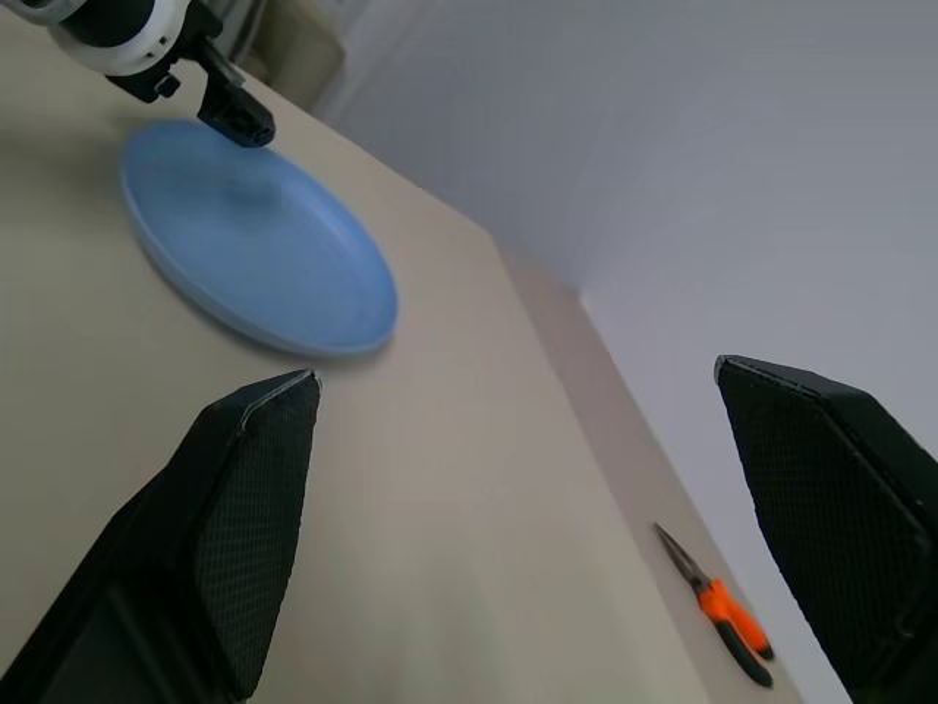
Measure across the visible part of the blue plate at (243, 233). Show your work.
Real span ~ 18.6 cm
Opposite edges: (125, 155), (391, 332)
Span in pixels = sqrt((391 - 125)**2 + (332 - 155)**2) = 320 px
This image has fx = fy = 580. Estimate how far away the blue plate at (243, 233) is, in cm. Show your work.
Depth = focal length * real span / span in pixels = 580 * 18.6 / 320 = 33.7 cm
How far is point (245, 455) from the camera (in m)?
0.069
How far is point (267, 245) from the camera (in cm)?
37.3
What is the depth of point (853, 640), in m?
0.067
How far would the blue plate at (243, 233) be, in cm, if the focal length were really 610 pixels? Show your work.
Depth = focal length * real span / span in pixels = 610 * 18.6 / 320 = 35.5 cm
